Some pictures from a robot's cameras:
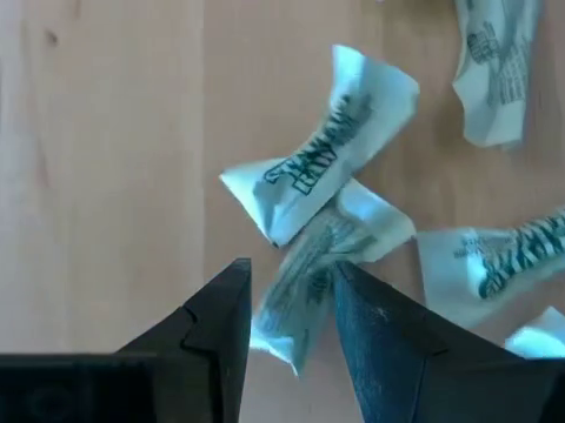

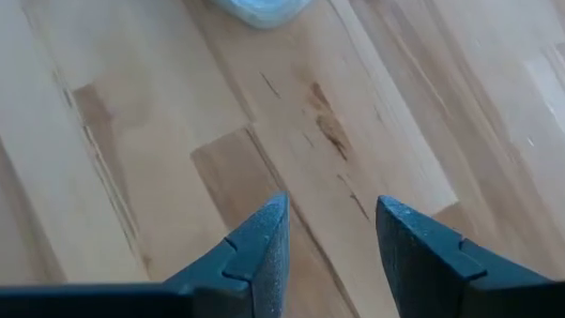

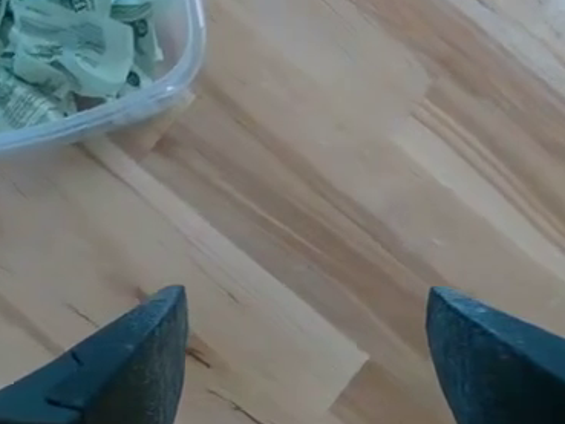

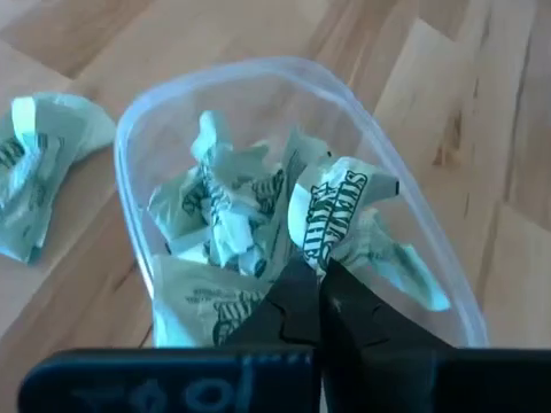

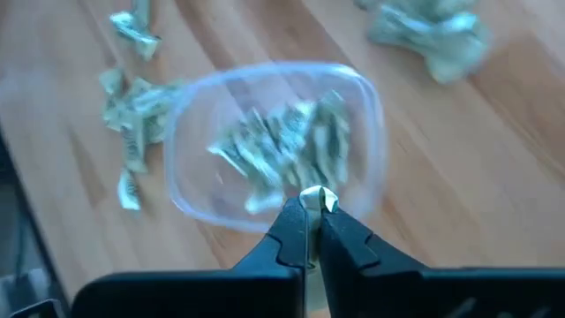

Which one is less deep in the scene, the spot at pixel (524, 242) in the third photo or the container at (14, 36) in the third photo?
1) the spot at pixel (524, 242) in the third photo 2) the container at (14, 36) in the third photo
2
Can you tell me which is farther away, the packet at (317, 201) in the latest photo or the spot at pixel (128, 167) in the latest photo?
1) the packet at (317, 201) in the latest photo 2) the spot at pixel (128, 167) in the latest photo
2
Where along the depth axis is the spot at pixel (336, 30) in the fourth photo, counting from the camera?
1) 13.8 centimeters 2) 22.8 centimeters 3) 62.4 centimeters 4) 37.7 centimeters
2
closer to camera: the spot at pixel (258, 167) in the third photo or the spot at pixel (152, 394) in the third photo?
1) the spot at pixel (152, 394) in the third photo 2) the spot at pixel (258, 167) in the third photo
1
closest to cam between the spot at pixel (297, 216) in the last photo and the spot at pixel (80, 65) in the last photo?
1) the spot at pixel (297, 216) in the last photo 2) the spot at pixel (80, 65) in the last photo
1
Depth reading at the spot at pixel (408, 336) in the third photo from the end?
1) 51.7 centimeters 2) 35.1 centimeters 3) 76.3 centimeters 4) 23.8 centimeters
4
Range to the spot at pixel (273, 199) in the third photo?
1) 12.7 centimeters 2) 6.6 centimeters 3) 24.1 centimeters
3
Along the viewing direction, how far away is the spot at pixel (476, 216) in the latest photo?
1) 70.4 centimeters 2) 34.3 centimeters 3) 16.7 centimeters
3
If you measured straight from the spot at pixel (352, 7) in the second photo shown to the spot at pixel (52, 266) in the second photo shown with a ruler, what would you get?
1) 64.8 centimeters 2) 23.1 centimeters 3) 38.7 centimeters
2
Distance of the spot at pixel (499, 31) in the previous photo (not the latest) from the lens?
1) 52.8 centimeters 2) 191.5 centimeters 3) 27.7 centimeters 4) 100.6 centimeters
3
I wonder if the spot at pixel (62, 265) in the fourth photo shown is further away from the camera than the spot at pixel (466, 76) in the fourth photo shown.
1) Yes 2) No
2
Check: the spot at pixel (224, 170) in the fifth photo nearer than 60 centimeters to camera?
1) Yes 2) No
1
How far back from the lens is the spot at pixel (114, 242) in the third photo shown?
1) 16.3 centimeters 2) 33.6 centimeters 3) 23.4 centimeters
3
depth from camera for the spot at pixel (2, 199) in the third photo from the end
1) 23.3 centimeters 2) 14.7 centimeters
1
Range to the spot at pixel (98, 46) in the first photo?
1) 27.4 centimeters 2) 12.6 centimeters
2
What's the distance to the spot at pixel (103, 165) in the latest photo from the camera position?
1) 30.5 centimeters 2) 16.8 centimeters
1
